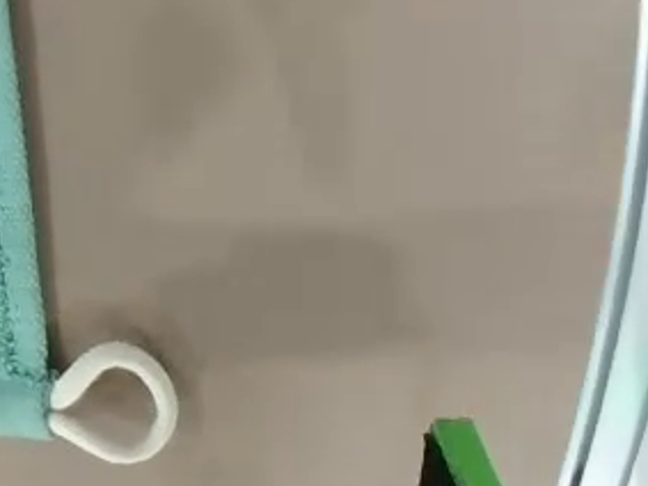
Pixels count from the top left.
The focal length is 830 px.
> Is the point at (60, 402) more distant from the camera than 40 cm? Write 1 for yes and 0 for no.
0
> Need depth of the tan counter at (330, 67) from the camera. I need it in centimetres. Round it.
About 16 cm.
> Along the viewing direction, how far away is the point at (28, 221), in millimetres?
Looks like 169 mm.
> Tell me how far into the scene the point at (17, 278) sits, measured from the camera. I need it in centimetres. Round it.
It's about 17 cm away.
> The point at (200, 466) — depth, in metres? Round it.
The depth is 0.20 m.
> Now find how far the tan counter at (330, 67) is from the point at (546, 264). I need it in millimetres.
Somewhere around 67 mm.
